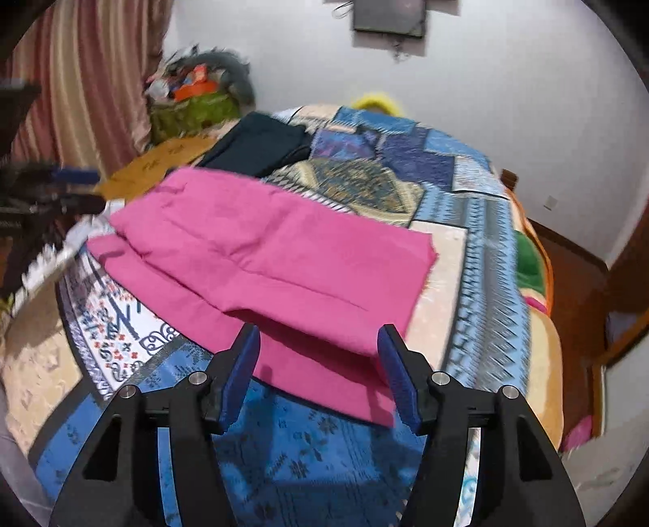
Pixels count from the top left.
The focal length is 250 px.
The camera sees the spot at pixel column 199, row 442 at a depth of 4.8 cm.
Looking through the camera, the spot at pixel column 349, row 343 is about 13.4 cm away.
Out of the spot at pixel column 250, row 425 and the spot at pixel column 198, row 115, closest to the camera is the spot at pixel column 250, row 425.
Comparing the spot at pixel column 504, row 142 with the spot at pixel column 441, row 277, the object at greater depth is the spot at pixel column 504, row 142.
The real-world distance between the spot at pixel column 198, row 115 and the spot at pixel column 349, row 343 is approximately 168.2 cm.
